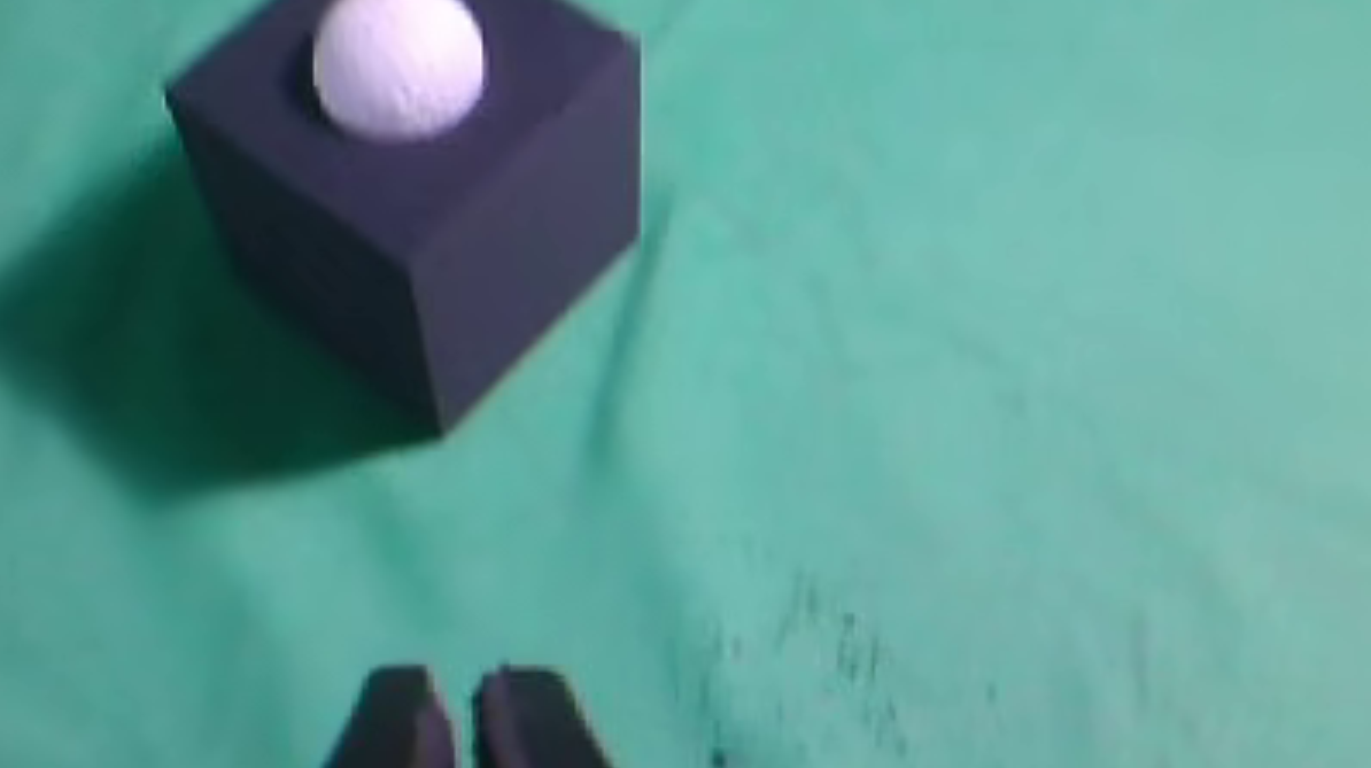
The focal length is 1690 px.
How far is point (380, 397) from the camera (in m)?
0.45
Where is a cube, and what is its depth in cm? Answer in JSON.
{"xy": [456, 246], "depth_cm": 38.6}
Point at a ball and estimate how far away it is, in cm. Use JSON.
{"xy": [394, 56], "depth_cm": 38.2}
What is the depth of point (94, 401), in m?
0.46
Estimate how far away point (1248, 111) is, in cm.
48.0
